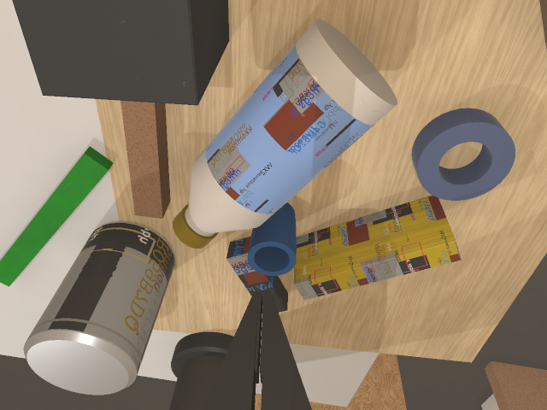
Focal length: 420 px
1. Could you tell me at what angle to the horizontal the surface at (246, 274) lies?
0 deg
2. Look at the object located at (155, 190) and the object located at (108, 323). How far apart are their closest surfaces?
2.6 centimeters
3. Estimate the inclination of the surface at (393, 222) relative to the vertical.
0 deg
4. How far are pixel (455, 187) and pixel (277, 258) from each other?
13.1 centimeters
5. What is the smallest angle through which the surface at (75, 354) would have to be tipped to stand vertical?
90 deg
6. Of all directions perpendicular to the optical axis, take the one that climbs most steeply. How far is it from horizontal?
38 deg
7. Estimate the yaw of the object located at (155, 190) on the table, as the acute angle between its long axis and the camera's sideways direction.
84 deg
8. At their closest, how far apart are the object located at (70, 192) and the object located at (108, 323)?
2.2 centimeters
